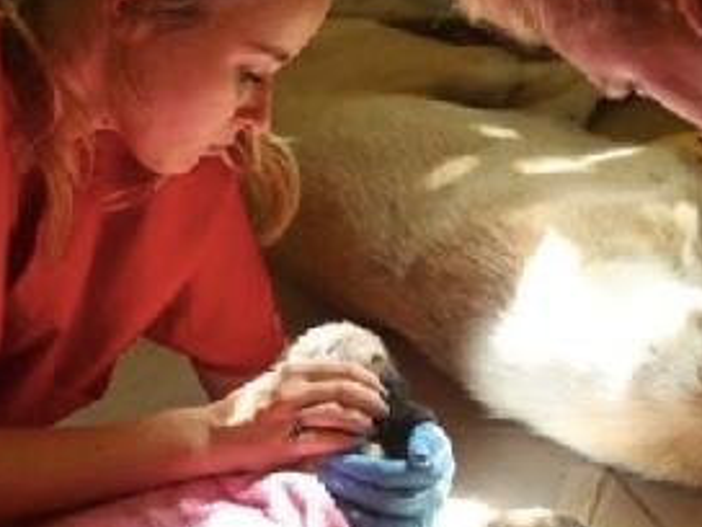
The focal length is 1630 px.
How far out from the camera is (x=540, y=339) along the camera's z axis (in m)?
1.30

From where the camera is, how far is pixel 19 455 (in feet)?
3.74

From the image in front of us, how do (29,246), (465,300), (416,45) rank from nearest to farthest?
(29,246) → (465,300) → (416,45)

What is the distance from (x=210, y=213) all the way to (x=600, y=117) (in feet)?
1.81

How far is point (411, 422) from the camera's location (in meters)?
1.23

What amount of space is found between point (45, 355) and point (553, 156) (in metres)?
0.54

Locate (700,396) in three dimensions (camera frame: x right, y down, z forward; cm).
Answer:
(26, 10, 118)

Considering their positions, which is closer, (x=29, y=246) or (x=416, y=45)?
(x=29, y=246)

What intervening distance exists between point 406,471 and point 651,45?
1.66 feet

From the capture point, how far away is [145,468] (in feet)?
3.85

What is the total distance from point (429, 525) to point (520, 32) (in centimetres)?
52

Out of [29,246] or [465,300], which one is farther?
[465,300]

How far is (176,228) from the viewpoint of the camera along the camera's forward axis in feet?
4.16

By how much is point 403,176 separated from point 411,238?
8 centimetres

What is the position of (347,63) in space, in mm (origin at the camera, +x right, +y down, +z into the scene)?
(-4, -208, 1713)

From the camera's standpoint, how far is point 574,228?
53.9 inches

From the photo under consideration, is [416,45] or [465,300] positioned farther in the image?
[416,45]

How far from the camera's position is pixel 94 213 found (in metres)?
1.19

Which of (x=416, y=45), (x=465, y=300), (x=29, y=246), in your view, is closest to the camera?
(x=29, y=246)

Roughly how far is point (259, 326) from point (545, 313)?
0.24 meters

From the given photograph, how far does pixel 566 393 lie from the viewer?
127 centimetres

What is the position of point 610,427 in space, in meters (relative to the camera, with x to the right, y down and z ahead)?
(0.20, 0.13, 1.25)

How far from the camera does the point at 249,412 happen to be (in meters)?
1.18
